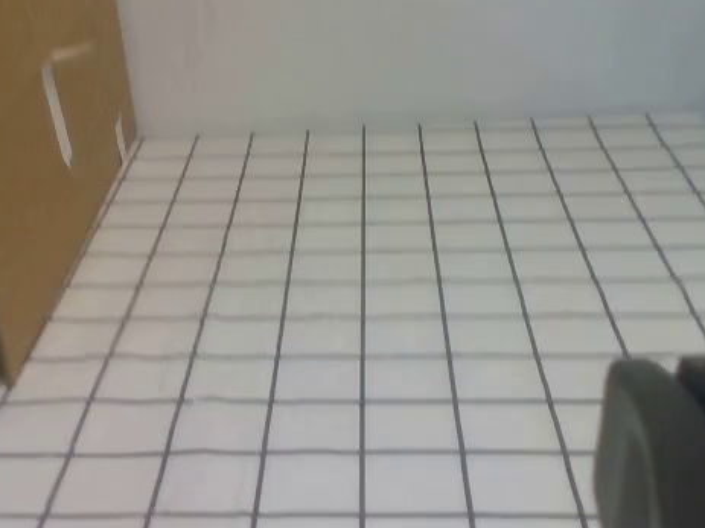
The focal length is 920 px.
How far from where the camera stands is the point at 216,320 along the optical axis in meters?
0.548

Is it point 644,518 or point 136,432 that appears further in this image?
point 136,432

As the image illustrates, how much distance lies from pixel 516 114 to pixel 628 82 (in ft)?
0.302

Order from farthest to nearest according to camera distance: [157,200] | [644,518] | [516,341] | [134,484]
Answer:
1. [157,200]
2. [516,341]
3. [134,484]
4. [644,518]

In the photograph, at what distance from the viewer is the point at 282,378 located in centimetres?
49.9

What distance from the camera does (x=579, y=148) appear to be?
29.30 inches

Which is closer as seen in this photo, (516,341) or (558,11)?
(516,341)

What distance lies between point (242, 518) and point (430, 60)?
1.525ft

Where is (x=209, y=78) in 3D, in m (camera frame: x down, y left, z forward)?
(-0.157, 0.121, 0.769)

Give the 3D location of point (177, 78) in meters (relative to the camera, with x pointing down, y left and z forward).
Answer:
(-0.157, 0.148, 0.769)

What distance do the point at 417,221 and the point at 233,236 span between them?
0.130 m

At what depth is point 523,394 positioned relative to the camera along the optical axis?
0.483 m

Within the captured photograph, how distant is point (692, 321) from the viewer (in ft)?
1.760

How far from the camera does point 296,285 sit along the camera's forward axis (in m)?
0.580

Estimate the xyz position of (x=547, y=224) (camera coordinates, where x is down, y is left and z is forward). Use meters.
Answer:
(-0.027, -0.134, 0.640)

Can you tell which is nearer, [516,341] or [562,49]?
[516,341]

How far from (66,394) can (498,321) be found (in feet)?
0.808

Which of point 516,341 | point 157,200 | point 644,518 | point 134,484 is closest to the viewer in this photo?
point 644,518

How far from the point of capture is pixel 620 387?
0.352 ft

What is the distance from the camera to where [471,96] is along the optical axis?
781mm

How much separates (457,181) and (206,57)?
0.777 feet

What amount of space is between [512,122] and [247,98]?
0.227 m

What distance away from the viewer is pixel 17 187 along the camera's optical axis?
49.9cm
